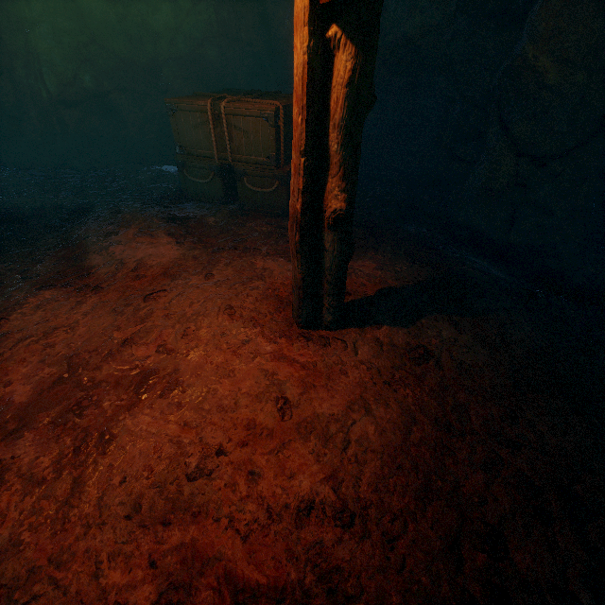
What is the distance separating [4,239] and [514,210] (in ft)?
26.2

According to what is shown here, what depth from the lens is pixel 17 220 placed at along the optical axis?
5246 millimetres

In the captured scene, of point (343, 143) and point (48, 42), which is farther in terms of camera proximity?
point (48, 42)

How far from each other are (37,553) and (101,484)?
41 cm

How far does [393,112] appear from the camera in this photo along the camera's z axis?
6852mm

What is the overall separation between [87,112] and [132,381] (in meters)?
8.53

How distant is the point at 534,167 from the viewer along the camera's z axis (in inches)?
173

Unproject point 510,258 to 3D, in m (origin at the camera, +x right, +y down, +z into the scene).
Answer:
(3.17, -0.67, 4.60)

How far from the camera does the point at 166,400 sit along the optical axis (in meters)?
2.56

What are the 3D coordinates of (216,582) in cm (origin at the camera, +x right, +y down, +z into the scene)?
(-48, 157, 170)

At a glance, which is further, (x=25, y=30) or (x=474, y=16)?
(x=25, y=30)

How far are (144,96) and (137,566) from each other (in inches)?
388

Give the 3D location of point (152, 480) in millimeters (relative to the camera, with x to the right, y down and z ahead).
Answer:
(-1029, 1224, 2078)

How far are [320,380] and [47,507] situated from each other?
81.7 inches

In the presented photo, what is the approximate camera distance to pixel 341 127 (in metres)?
2.05

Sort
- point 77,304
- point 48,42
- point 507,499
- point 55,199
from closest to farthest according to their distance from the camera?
1. point 507,499
2. point 77,304
3. point 55,199
4. point 48,42

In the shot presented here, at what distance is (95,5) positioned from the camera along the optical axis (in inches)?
278

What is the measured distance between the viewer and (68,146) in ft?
25.2

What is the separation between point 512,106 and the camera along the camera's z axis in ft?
14.9

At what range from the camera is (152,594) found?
1.66 m

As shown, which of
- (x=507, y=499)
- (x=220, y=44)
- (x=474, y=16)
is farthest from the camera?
(x=220, y=44)

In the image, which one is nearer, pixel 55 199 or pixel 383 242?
pixel 383 242

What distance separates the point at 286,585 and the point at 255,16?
999 centimetres
